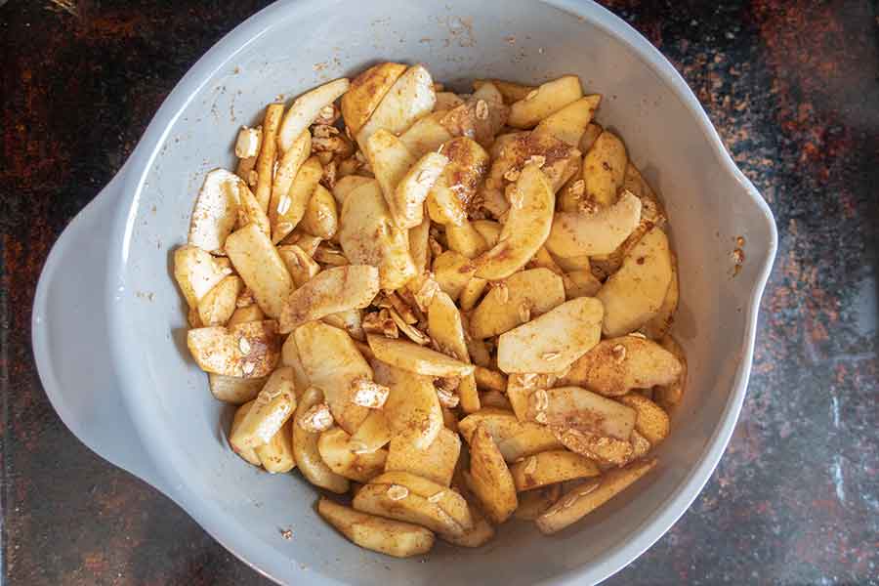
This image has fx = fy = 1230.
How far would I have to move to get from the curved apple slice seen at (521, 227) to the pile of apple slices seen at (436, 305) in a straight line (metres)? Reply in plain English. Around 0.058 m, point to point.
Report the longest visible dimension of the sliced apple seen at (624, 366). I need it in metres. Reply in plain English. close to 0.060 m
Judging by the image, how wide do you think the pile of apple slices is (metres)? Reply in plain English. Just about 0.252 m.
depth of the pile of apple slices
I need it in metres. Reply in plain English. Estimated at 0.618 m.
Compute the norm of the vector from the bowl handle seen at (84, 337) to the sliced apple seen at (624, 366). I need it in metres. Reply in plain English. 0.268 m or so.
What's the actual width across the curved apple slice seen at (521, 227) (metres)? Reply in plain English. About 0.021 m.
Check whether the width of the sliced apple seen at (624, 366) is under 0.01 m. no
